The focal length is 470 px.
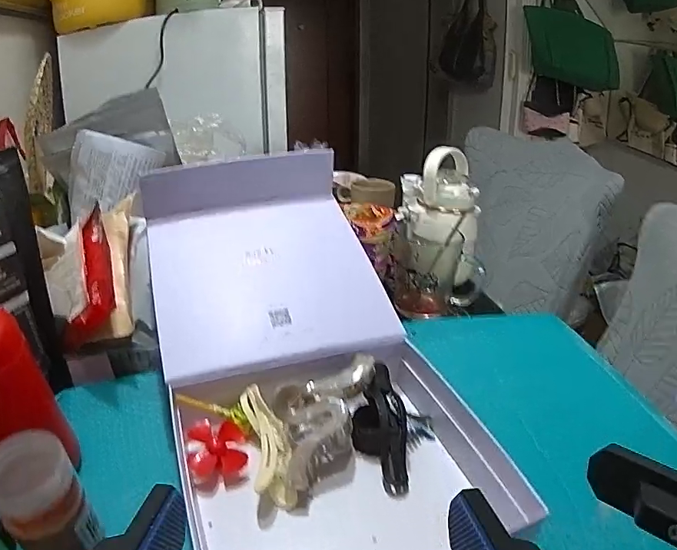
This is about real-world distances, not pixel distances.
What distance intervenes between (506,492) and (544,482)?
73mm

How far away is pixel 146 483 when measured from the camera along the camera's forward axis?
330 millimetres

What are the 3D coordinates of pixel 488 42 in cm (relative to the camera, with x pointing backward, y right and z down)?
(-196.9, 70.2, -112.6)

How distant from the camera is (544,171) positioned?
2.840 ft

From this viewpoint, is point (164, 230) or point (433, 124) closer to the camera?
point (164, 230)

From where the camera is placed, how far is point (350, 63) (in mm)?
3693

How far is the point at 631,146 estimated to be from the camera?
200.4 centimetres

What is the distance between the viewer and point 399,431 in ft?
1.16

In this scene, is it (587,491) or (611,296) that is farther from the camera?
(611,296)

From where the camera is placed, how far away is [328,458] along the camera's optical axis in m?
0.36

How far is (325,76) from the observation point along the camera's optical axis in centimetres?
371.1

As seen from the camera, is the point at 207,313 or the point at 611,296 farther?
the point at 611,296

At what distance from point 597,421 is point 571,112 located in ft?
5.84

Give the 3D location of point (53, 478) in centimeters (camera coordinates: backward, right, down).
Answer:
(-20.0, -15.3, 10.2)

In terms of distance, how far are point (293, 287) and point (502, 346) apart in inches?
9.72

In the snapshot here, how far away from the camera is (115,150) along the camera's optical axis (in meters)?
0.54

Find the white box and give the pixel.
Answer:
(499,502)

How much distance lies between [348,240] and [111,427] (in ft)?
1.01
